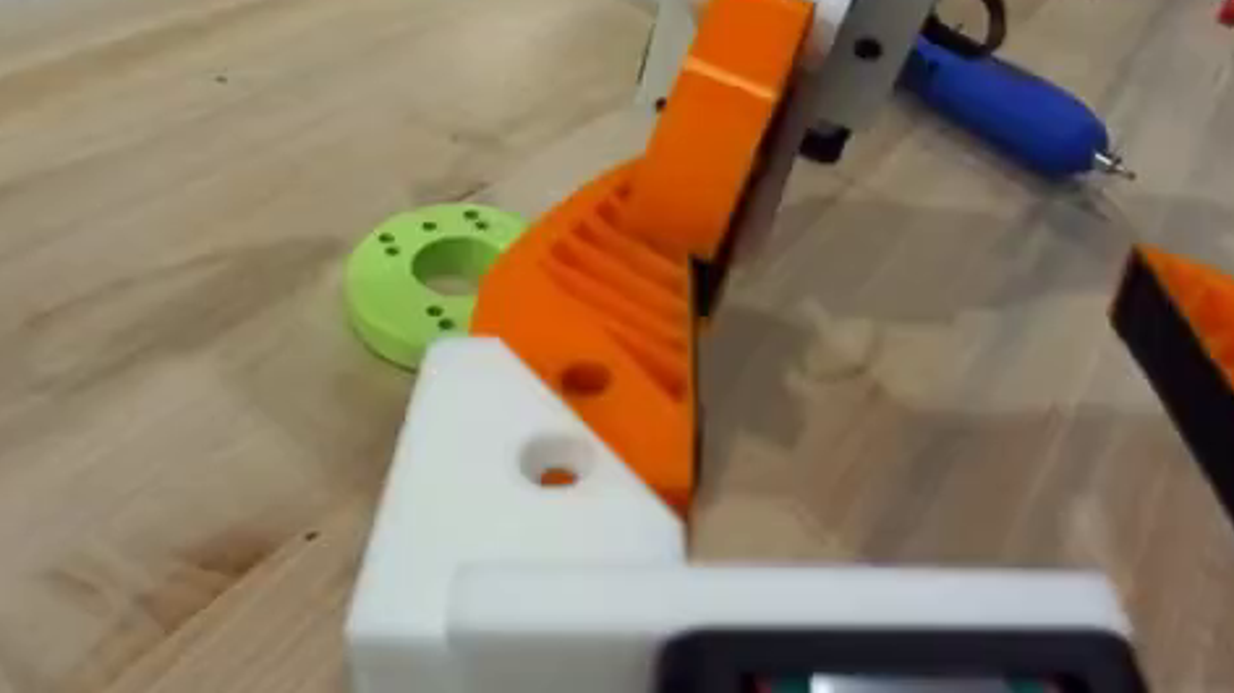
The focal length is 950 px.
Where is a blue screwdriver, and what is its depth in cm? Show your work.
Pixel: (1007, 105)
Endpoints: (1003, 151), (1039, 78)
Size in pixels = √((1039 − 1003)² + (151 − 78)²) = 81 px
Physical size ≈ 4.6 cm
Distance = focal length × physical size ÷ size in pixels = 950 × 4.6 ÷ 81 = 54.0 cm
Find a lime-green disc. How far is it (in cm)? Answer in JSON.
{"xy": [437, 273], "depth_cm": 40.1}
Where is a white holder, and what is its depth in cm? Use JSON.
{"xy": [505, 511], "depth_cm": 10.7}
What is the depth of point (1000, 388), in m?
0.407
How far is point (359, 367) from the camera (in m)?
0.364
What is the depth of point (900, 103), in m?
0.598
